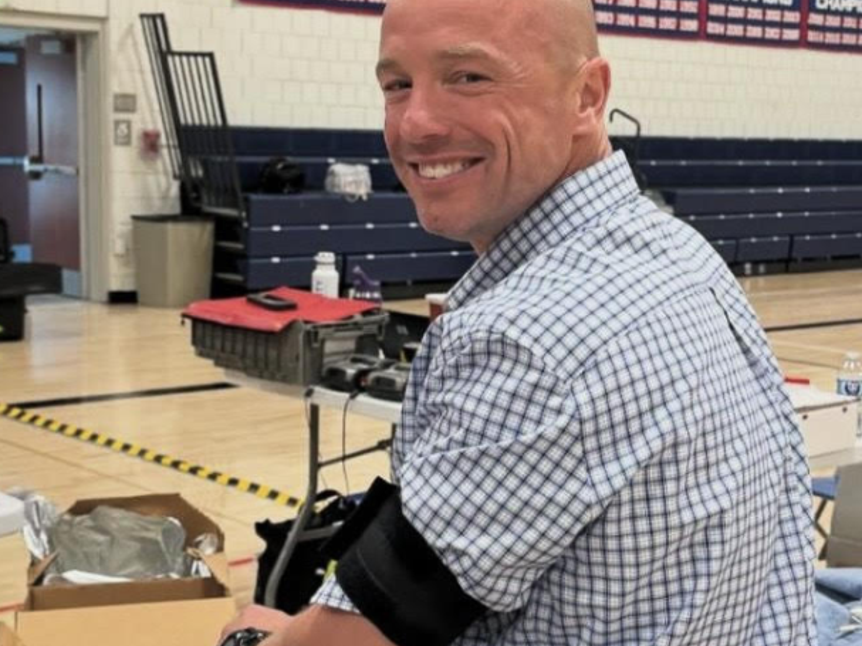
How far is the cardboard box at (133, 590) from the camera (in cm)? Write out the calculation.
Edge pixels: (28, 561), (223, 547)
True span ≈ 37.6 cm
Span in pixels = √((223 - 28)² + (561 - 547)²) = 196 px
Focal length ≈ 1710 px
Depth = focal length · true span / span in pixels = 1710 · 37.6 / 196 = 328.0 cm
